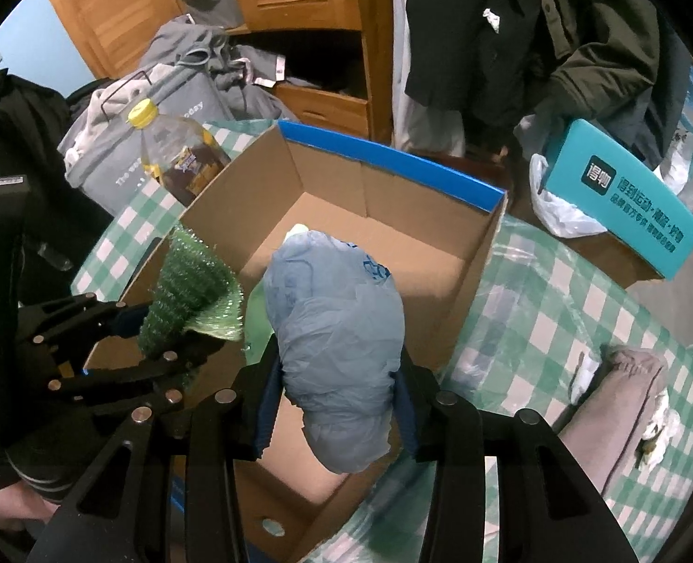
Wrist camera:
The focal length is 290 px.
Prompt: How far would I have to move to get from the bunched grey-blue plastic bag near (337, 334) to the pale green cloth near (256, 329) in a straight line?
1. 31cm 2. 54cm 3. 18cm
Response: 3.

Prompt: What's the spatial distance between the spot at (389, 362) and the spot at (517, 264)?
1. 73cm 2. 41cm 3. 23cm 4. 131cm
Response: 3.

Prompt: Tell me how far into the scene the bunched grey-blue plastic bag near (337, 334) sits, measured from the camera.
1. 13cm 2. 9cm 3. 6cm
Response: 2.

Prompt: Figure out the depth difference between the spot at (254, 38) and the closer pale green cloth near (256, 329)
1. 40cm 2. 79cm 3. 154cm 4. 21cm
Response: 1.

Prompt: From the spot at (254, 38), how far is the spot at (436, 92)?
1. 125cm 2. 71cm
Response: 2.

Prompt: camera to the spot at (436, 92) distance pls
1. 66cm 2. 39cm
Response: 2.

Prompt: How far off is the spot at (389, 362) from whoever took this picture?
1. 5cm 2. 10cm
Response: 2.

